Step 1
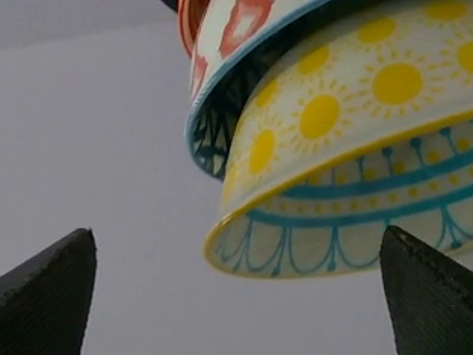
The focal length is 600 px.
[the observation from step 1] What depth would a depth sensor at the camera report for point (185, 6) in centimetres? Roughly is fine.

17

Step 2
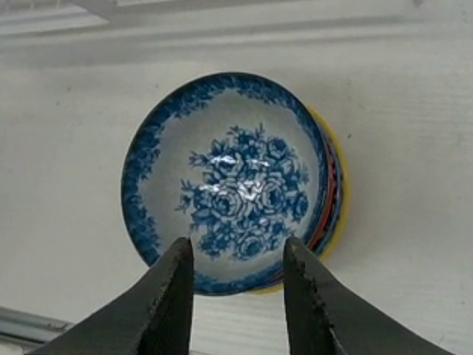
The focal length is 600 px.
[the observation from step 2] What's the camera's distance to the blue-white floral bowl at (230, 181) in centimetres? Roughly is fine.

35

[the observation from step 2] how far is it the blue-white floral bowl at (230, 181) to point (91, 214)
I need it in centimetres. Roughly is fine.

16

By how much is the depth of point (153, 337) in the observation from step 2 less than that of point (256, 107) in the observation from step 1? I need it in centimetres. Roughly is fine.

5

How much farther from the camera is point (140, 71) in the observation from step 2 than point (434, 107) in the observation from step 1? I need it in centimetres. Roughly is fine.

36

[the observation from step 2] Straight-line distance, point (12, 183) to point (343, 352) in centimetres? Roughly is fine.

47

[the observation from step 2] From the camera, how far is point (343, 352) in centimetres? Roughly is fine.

8

